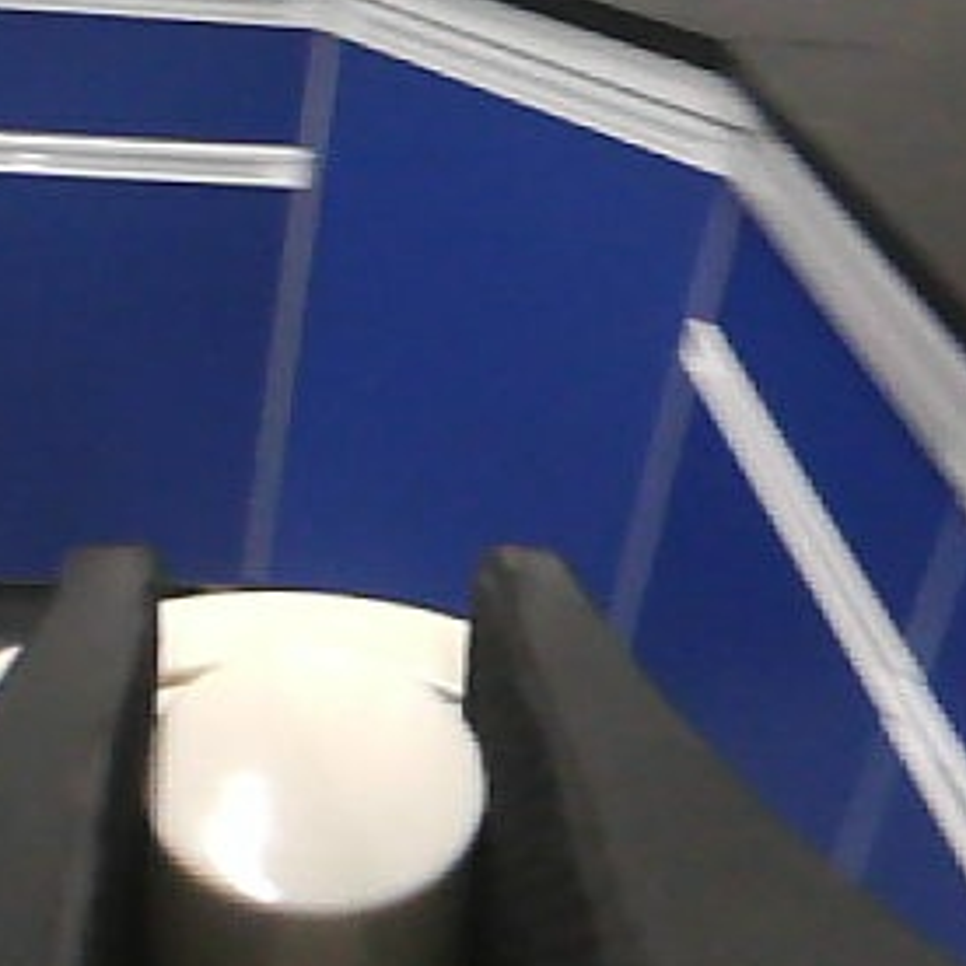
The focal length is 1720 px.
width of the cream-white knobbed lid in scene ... 0.7 in
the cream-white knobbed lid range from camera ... 3.8 in
